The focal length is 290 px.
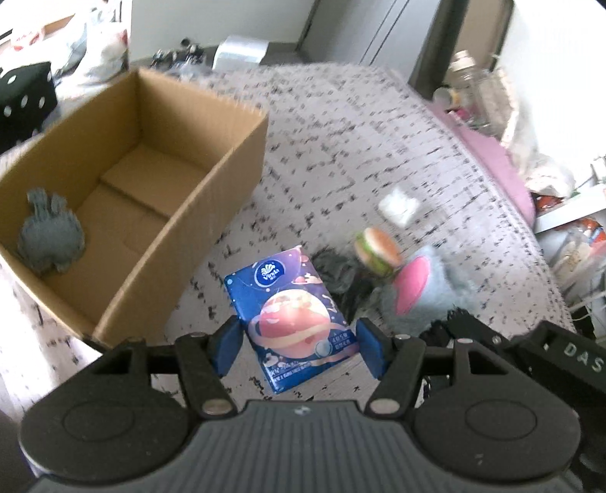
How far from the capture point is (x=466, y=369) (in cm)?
6.9

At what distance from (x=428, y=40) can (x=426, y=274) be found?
60.1cm

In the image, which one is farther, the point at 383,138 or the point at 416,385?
the point at 383,138

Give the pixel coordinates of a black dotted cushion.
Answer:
(24, 101)

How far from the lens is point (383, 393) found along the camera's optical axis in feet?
0.21

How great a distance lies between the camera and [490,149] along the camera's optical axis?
19.73 inches

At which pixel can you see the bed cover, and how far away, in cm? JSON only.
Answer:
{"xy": [362, 132], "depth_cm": 37.5}

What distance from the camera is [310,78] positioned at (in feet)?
1.30

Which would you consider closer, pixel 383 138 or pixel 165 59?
pixel 383 138

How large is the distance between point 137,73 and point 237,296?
0.762 feet

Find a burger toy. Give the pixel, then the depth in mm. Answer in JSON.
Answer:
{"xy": [378, 250], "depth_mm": 239}

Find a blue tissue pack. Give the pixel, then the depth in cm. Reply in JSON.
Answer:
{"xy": [293, 319], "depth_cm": 12.9}

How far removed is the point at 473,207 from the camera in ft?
1.25

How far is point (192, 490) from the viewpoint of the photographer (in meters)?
0.03

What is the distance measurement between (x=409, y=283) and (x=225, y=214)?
15.5 cm

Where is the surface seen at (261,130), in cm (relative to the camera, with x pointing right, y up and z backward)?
(-3.1, 8.7, -20.2)

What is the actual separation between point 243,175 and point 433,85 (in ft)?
2.09

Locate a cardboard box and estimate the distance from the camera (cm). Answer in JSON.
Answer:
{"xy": [212, 190], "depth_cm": 16.3}

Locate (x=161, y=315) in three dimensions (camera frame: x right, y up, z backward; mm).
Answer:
(-93, -45, -169)

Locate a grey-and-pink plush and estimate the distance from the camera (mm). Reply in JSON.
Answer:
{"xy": [428, 290], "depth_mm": 205}

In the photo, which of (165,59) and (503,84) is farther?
(165,59)

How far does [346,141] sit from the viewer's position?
0.36 meters

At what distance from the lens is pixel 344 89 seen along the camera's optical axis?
1.342ft
